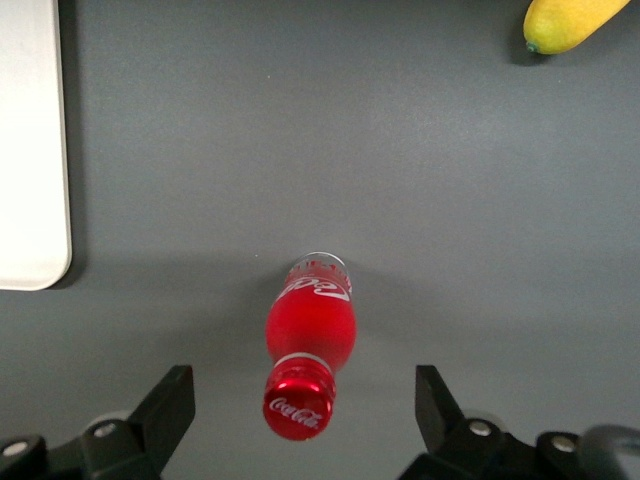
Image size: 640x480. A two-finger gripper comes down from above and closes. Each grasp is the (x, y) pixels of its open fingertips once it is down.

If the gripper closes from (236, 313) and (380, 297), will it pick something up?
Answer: No

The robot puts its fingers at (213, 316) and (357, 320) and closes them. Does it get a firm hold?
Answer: No

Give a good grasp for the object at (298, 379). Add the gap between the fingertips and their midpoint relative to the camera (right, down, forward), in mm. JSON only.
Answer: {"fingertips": [[246, 366], [356, 377]], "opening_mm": 49, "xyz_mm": [-10, 58, 171]}

